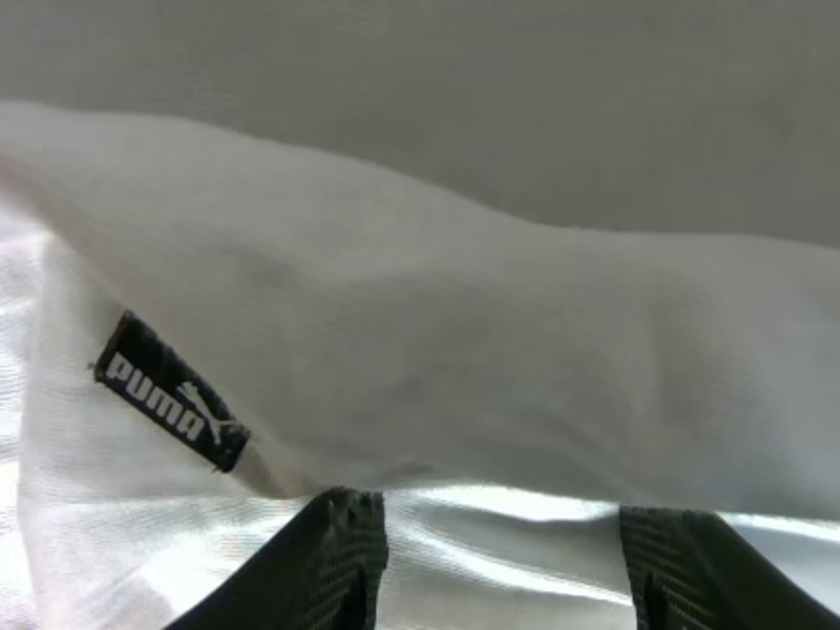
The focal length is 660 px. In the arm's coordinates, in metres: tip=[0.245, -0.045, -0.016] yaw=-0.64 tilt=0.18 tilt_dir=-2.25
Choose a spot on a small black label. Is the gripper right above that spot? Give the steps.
Small black label: pixel (143, 372)
Where the gripper would land: (497, 471)
Offset right in the picture ≈ -0.055 m
Offset up in the picture ≈ 0.010 m
Picture right, in the arm's axes = (cos(yaw), sin(yaw)) = (cos(-0.64), sin(-0.64)) = (0.802, -0.597)
Picture up, in the arm's axes = (-sin(yaw), cos(yaw)) = (0.597, 0.802)
Move = offset right × picture right + offset up × picture up = -0.055 × (0.802, -0.597) + 0.010 × (0.597, 0.802) = (-0.038, 0.041) m
Target = tip + move = (0.245, -0.045) + (-0.038, 0.041) = (0.207, -0.004) m
Length of the move = √((-0.038)² + 0.041²) = 0.056 m
Lined up (within 0.02 m)? 0.056 ≥ 0.02, so no
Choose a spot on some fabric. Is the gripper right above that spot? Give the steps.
Fabric: pixel (698, 253)
Where the gripper would land: (497, 471)
Offset right in the picture ≈ 0.028 m
Offset up in the picture ≈ 0.032 m
Picture right, in the arm's axes = (cos(yaw), sin(yaw)) = (cos(-0.64), sin(-0.64)) = (0.802, -0.597)
Picture up, in the arm's axes = (-sin(yaw), cos(yaw)) = (0.597, 0.802)
Move = offset right × picture right + offset up × picture up = 0.028 × (0.802, -0.597) + 0.032 × (0.597, 0.802) = (0.042, 0.009) m
Target = tip + move = (0.245, -0.045) + (0.042, 0.009) = (0.287, -0.036) m
Length of the move = √(0.042² + 0.009²) = 0.043 m
Lined up (within 0.02 m)? 0.043 ≥ 0.02, so no
